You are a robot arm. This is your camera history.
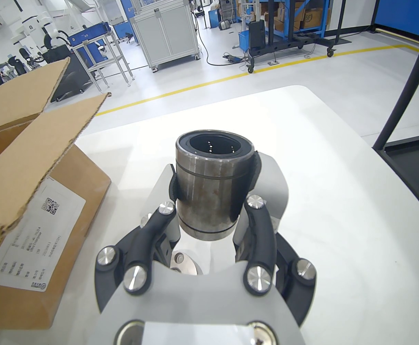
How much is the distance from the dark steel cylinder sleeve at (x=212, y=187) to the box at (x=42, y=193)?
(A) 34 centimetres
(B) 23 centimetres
(B)
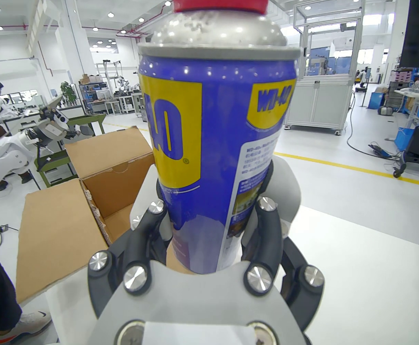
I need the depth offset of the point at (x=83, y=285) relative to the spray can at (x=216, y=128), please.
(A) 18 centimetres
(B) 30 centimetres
(B)
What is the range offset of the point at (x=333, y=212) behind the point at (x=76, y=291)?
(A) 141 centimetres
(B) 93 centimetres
(B)
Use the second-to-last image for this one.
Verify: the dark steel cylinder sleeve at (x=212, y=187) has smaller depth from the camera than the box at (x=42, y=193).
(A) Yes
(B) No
(A)
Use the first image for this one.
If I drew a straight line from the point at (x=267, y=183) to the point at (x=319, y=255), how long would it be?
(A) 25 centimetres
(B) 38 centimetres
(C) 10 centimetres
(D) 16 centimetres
(D)
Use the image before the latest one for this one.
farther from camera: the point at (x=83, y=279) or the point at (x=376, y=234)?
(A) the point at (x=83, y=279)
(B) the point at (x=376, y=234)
(A)
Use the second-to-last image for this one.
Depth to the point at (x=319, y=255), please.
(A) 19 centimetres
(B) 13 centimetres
(A)
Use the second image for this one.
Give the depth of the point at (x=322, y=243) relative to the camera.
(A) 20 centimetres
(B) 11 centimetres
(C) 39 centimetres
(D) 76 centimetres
(C)
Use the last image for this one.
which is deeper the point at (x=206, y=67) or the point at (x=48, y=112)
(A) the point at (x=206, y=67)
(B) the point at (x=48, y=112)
(B)
